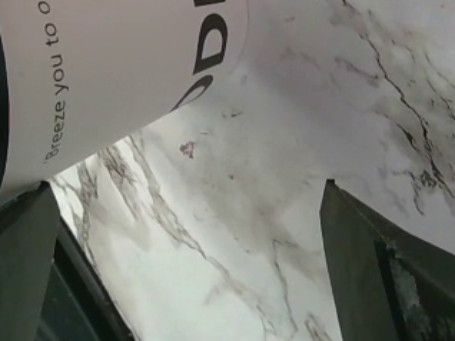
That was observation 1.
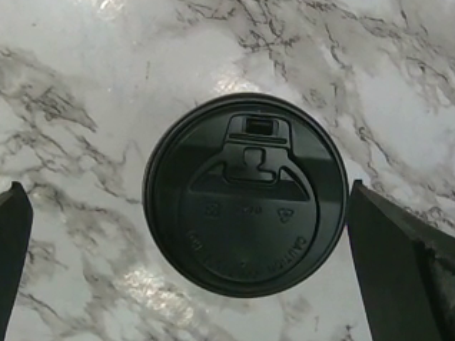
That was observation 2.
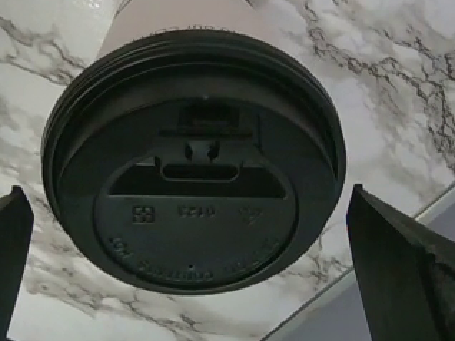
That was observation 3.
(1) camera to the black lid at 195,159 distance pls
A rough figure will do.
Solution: ~15 centimetres
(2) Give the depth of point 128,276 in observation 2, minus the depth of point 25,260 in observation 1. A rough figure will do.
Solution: 23 centimetres
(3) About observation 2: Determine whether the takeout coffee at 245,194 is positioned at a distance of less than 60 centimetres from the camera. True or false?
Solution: true
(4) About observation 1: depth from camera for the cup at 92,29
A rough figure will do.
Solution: ~12 centimetres
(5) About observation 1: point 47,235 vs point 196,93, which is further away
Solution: point 196,93
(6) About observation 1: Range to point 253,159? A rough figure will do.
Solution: ~21 centimetres
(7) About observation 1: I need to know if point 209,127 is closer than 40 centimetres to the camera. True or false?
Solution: true
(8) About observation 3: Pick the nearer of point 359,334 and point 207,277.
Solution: point 207,277
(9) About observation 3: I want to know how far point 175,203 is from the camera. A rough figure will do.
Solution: ~16 centimetres
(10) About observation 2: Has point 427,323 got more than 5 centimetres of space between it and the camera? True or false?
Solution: true
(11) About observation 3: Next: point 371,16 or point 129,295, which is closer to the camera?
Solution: point 371,16
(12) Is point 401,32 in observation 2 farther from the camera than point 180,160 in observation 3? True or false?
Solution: true
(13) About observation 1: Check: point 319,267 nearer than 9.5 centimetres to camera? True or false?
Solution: false
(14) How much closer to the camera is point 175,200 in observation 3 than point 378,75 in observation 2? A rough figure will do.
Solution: 20 centimetres
